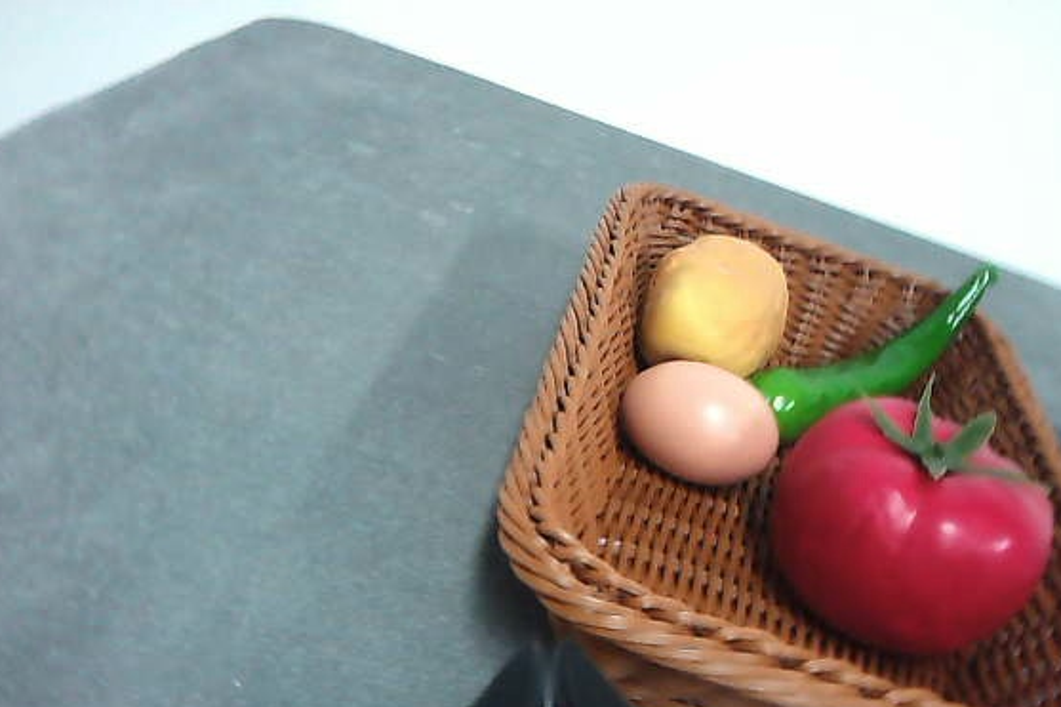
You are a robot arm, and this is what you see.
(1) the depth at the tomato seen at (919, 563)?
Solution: ~25 centimetres
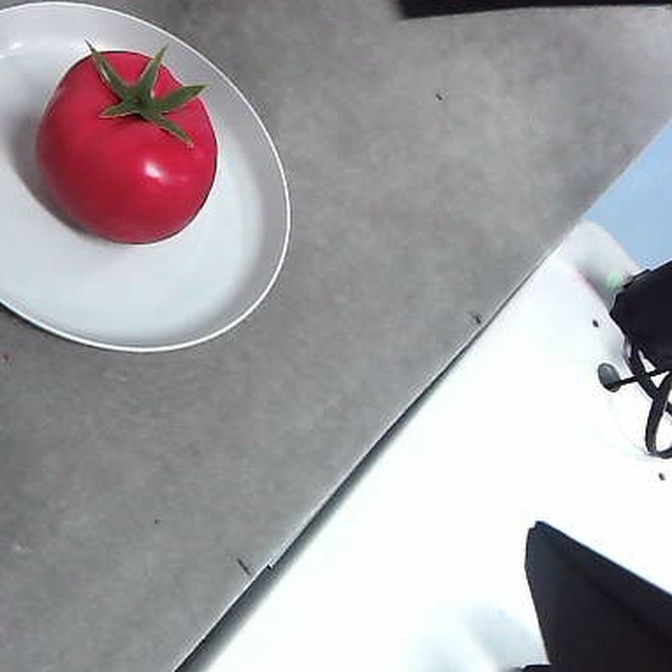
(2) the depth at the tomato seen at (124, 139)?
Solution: ~33 centimetres
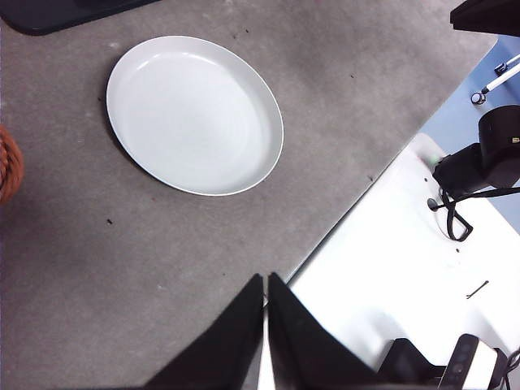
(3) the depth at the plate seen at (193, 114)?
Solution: ~40 centimetres
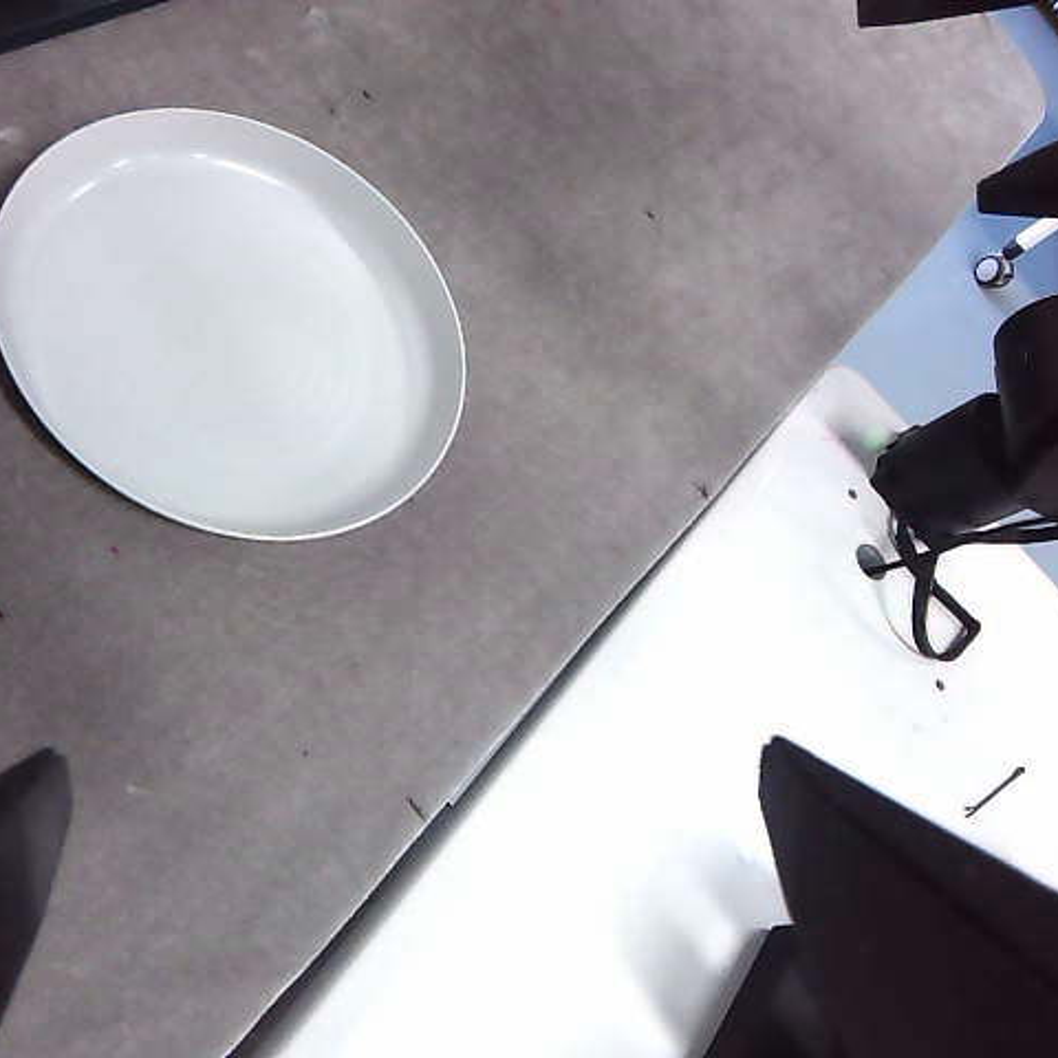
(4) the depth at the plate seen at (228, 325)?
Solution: ~40 centimetres
